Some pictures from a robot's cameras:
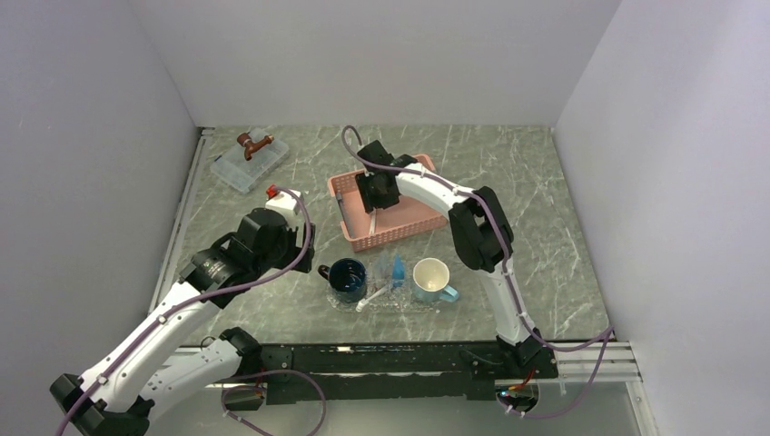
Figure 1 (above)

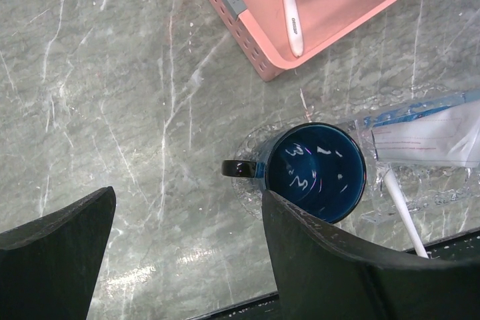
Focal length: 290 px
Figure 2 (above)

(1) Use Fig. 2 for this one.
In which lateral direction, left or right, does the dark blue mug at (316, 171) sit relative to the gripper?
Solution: right
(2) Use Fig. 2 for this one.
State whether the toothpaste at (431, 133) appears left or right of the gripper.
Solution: right
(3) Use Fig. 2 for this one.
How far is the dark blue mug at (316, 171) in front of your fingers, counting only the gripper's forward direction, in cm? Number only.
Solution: 10.4
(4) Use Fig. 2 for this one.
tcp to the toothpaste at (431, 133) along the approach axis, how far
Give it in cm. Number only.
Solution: 6.3
